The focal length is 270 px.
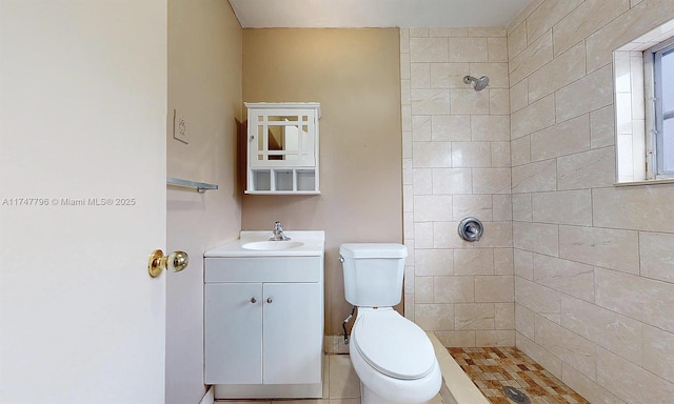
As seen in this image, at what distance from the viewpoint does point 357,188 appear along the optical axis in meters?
1.88

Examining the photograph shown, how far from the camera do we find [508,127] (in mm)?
1877

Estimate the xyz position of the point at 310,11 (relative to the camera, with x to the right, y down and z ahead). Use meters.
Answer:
(-0.17, -1.23, 1.71)

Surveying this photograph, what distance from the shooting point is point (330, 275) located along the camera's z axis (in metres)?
1.85

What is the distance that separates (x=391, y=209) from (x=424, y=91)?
878mm

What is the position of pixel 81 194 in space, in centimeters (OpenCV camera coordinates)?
(-40, -1, 42)

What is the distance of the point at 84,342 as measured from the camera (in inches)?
16.4

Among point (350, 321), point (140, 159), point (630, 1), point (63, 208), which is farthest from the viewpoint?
point (350, 321)

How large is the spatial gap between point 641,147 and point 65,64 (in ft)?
6.42

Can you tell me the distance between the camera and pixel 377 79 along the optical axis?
6.21ft

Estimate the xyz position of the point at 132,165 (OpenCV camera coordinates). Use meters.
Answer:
(-0.41, -0.07, 0.54)

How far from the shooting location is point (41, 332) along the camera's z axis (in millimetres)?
353

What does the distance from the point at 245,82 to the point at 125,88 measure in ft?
4.93

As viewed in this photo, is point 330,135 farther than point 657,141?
Yes

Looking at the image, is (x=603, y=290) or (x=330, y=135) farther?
(x=330, y=135)

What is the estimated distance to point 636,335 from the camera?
3.67 feet

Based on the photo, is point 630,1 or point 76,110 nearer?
point 76,110

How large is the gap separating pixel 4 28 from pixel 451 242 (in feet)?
6.62

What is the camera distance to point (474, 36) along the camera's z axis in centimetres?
188

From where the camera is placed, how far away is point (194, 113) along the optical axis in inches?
47.9

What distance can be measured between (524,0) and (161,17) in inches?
80.5

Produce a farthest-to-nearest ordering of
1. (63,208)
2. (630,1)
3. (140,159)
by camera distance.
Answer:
(630,1) → (140,159) → (63,208)

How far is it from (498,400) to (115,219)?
5.87 ft
